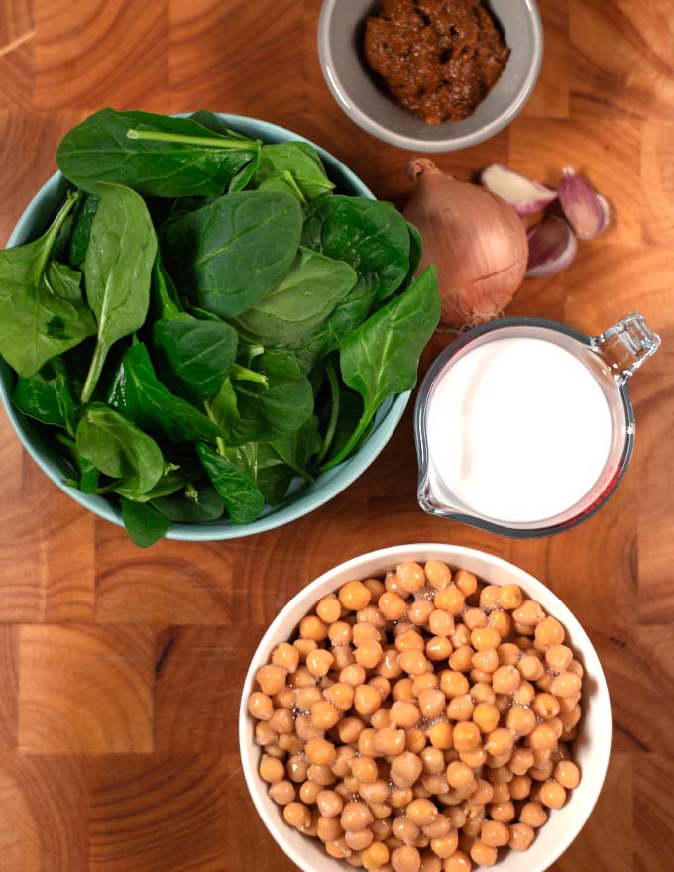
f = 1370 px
In the real world, the longest dimension of the fresh spinach leaf @ (118, 271) is about 3in.
In camera coordinates, the garlic clove @ (516, 189) has a depth of 25in.
A gripper closing on the glass measuring cup needs an opening of about 4in.
A string stretched from the garlic clove @ (516, 189) to the glass measuring cup @ (605, 373) would measure 4in.
The fresh spinach leaf @ (118, 271) and the glass measuring cup differ in depth, and the closer of them is the fresh spinach leaf.
